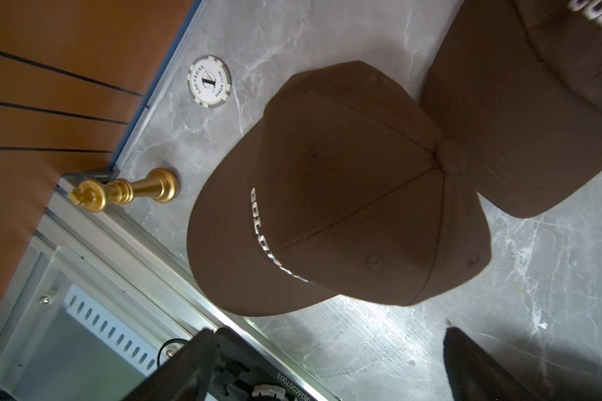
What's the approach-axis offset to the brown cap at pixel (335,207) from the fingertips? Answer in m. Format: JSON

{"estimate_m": 0.038}

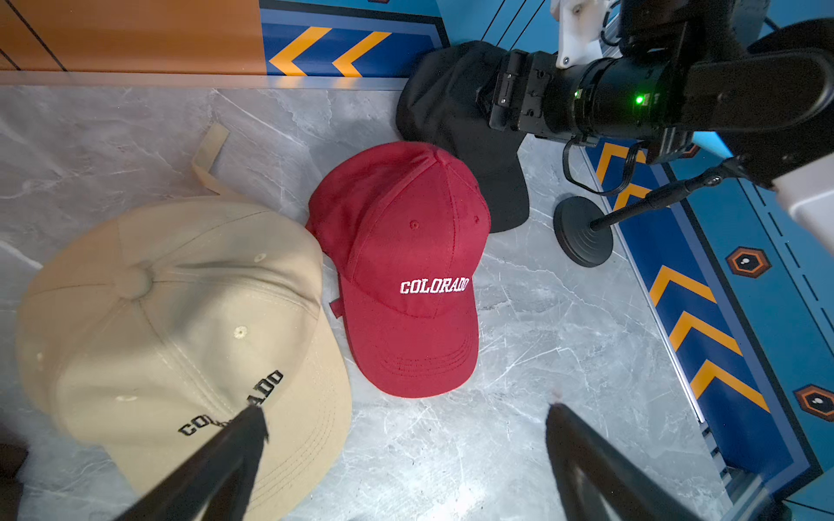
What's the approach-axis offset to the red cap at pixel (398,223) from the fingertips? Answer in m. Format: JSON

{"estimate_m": 0.184}

